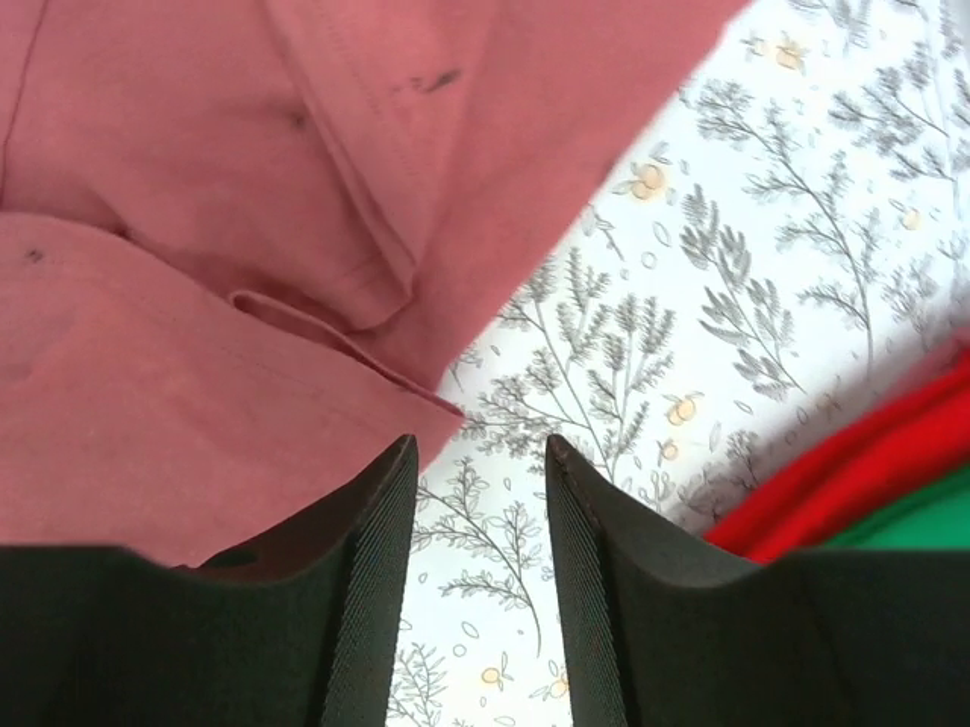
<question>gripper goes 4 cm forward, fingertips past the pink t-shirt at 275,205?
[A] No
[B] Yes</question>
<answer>[A] No</answer>
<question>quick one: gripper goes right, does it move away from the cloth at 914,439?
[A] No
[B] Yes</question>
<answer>[A] No</answer>
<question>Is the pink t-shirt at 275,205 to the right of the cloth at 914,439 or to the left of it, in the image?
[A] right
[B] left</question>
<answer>[B] left</answer>
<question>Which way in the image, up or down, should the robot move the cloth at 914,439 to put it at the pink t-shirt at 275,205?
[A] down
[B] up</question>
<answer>[B] up</answer>
